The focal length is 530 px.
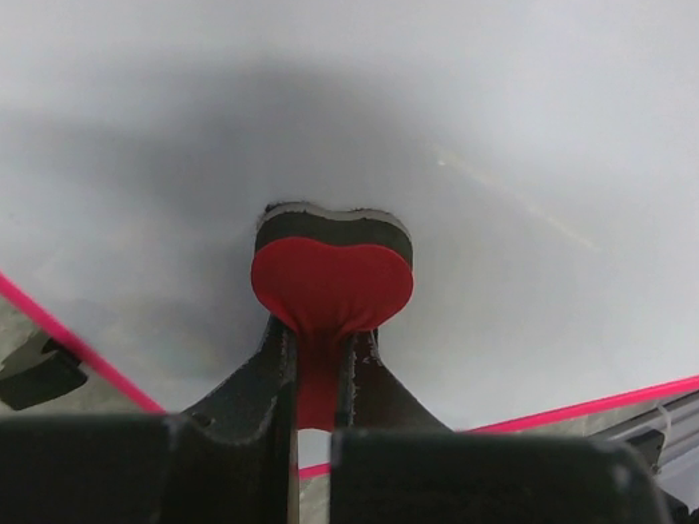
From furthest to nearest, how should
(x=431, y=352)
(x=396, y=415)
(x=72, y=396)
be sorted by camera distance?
(x=72, y=396), (x=431, y=352), (x=396, y=415)

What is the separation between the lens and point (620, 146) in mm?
116

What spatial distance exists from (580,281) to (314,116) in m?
0.084

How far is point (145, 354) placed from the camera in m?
0.166

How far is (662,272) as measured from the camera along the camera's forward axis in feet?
0.456

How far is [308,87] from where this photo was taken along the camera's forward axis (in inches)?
4.31

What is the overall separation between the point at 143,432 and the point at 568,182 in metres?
0.113

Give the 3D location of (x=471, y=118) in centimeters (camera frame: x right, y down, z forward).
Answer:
(2.6, -3.1, 11.3)

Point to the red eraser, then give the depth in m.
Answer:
(330, 285), 0.120 m

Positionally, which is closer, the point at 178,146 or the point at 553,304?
the point at 178,146

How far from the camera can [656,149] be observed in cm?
11.7

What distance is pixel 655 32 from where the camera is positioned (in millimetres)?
101

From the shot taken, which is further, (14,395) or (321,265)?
(14,395)

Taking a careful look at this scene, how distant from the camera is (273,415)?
0.077m

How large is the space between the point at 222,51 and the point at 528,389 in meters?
0.135

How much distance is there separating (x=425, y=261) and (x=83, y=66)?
9.0 cm

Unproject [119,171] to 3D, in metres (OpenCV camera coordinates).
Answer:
(-0.054, -0.021, 0.123)

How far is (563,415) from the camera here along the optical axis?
17.7cm
